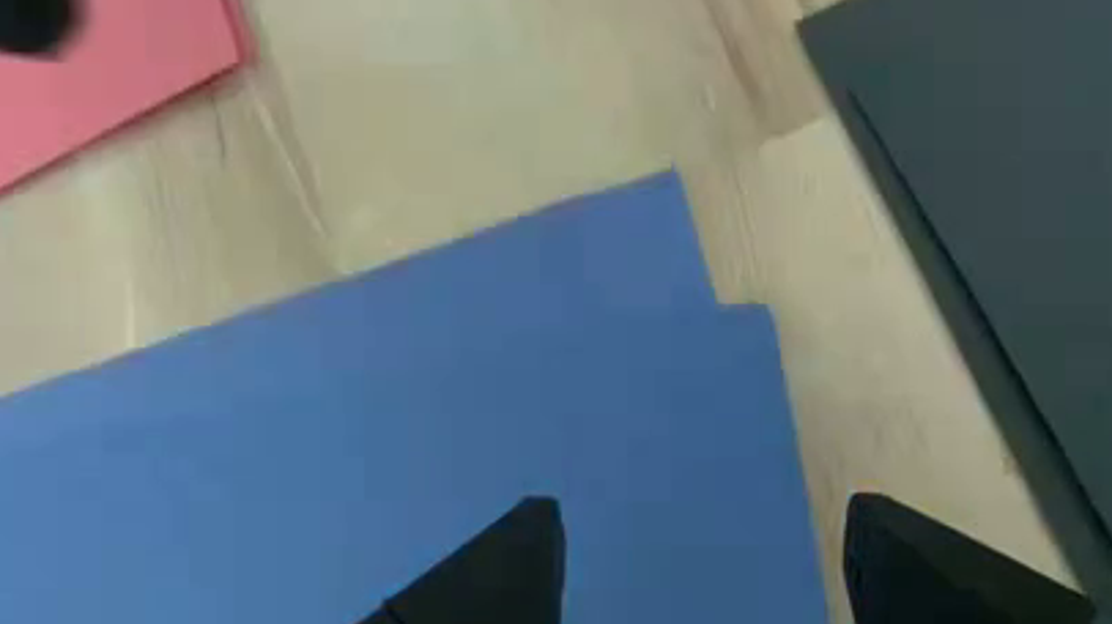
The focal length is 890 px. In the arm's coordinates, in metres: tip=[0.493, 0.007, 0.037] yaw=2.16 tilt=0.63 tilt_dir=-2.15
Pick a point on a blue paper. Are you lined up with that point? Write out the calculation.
Blue paper: at (299, 491)
Going straight down, the gripper lands at: (747, 550)
Gap right in the picture: about -0.074 m
Gap up in the picture: about 0.010 m
Picture right, in the arm's axes = (cos(yaw), sin(yaw)) = (cos(2.16), sin(2.16)) = (-0.556, 0.831)
Picture up, in the arm's axes = (-sin(yaw), cos(yaw)) = (-0.831, -0.556)
Move = gap right * picture right + gap up * picture up = -0.074 * (-0.556, 0.831) + 0.010 * (-0.831, -0.556) = (0.033, -0.067) m
Goal = tip + move = (0.493, 0.007) + (0.033, -0.067) = (0.526, -0.060) m
Distance to move = sqrt(0.033^2 + (-0.067)^2) = 0.075 m
Lined up (within 0.02 m)? 0.075 >= 0.02, so no
